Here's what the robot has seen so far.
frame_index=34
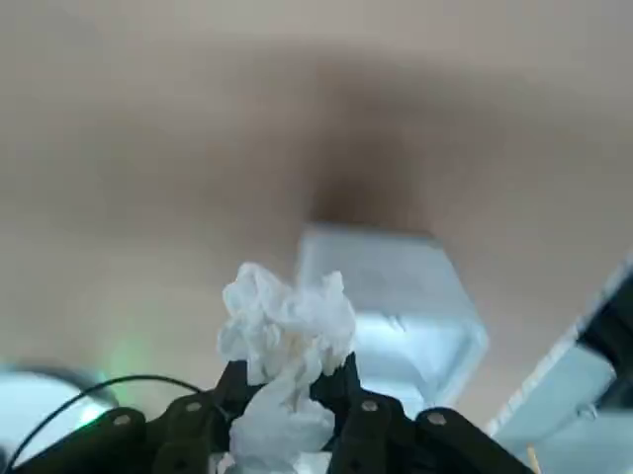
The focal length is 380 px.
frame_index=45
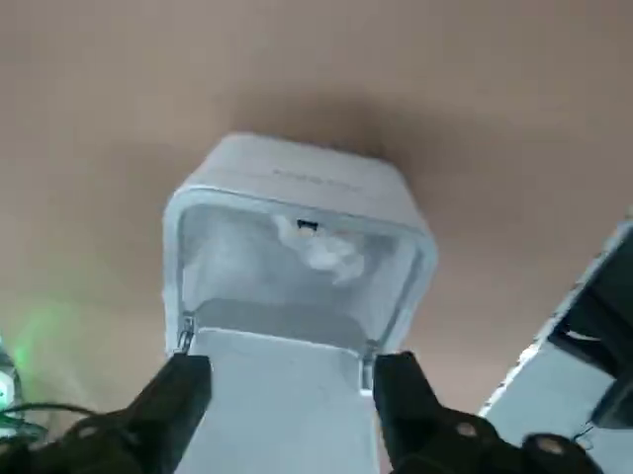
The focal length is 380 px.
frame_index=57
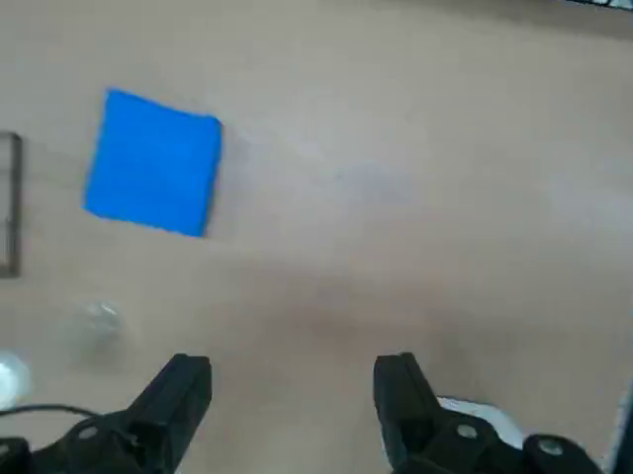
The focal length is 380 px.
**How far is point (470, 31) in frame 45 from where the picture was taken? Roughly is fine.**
25 centimeters.

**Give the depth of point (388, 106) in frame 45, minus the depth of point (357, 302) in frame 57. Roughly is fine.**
-34 centimeters.

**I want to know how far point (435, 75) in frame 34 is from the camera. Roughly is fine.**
29 centimeters.

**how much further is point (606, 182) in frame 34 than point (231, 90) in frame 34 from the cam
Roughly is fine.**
5 centimeters.

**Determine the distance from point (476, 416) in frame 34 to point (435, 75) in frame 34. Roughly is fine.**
51 centimeters.

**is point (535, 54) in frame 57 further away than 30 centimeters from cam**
Yep.

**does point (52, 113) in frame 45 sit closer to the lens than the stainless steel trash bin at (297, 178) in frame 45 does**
Nope.

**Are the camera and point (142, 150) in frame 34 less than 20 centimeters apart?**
Nope.

